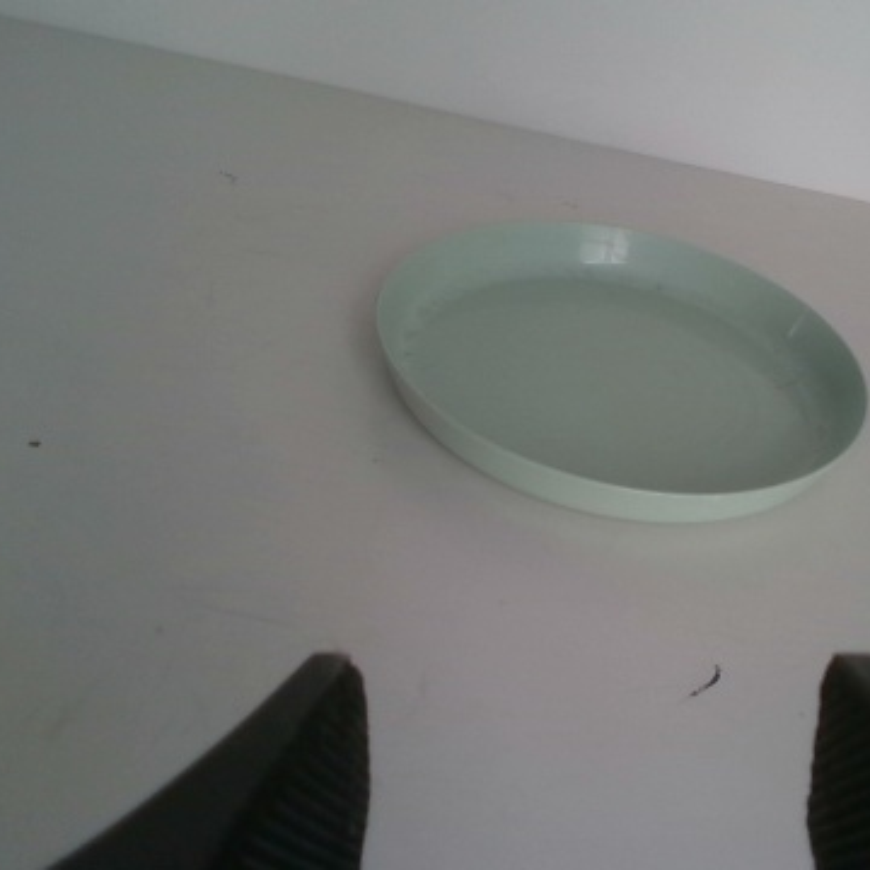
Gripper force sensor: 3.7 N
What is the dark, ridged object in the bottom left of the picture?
It is one of the gripper's fingers.

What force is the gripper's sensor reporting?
3.7 N

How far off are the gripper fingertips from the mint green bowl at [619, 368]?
About 0.315 m.

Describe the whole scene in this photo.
A shallow, round, pale green dish sits empty on a light, scuffed surface that meets a pale wall at the back. Two dark, ridged gripper fingers reach in from the bottom of the picture. The surface has a few small dark marks on it.

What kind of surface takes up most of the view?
A light, flat surface with scuff marks

